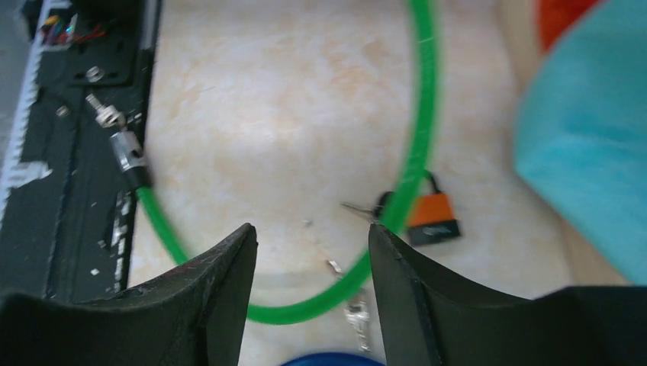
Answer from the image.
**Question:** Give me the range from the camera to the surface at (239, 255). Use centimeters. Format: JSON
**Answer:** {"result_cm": 11.5}

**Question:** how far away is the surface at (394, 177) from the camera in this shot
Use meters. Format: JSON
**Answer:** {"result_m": 0.322}

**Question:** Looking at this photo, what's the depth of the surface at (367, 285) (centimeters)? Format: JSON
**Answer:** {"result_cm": 29.6}

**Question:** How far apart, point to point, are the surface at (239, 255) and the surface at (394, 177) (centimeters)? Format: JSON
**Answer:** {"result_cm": 23.2}

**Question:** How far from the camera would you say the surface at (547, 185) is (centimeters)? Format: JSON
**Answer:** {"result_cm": 26.4}

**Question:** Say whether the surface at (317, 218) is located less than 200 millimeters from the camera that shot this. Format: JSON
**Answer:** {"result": false}

